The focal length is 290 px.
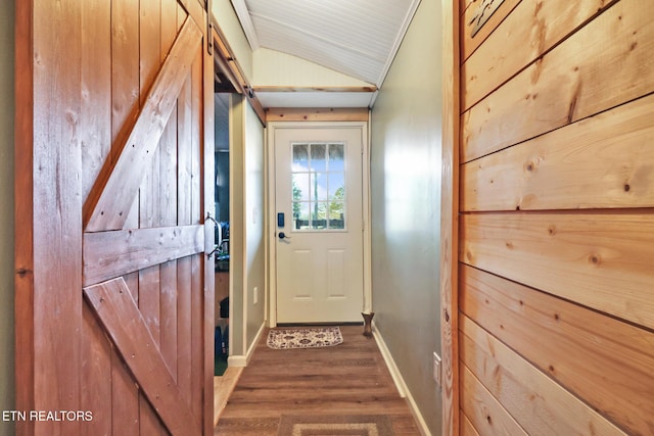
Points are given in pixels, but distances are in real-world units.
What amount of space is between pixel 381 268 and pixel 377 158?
991 mm

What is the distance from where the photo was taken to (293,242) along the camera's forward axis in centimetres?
295

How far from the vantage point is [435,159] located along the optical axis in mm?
1273

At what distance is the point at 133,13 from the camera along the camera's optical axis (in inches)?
31.7

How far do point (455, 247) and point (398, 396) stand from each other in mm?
1297

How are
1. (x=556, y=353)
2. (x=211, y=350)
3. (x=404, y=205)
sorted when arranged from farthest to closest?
(x=404, y=205)
(x=211, y=350)
(x=556, y=353)

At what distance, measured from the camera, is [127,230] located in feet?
2.57

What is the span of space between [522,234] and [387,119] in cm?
171

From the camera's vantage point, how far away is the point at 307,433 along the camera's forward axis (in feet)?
4.97

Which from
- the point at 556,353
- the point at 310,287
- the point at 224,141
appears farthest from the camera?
the point at 224,141

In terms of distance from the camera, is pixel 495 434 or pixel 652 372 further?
pixel 495 434

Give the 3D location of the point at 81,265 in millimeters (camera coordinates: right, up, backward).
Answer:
(-549, -107, -639)

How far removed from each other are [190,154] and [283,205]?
1.81 m

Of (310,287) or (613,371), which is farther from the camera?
(310,287)

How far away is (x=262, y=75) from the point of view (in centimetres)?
243

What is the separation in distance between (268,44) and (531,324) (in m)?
2.57

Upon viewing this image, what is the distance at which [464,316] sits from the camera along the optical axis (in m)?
0.95

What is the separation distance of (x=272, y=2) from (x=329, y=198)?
169cm

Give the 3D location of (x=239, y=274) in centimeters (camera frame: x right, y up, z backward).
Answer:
(-67, -43, -220)

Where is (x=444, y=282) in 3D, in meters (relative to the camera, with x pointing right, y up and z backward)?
(0.43, -0.24, -1.05)

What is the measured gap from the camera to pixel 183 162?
3.55 feet

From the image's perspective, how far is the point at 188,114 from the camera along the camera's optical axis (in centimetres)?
111

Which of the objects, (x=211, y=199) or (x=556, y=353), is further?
(x=211, y=199)
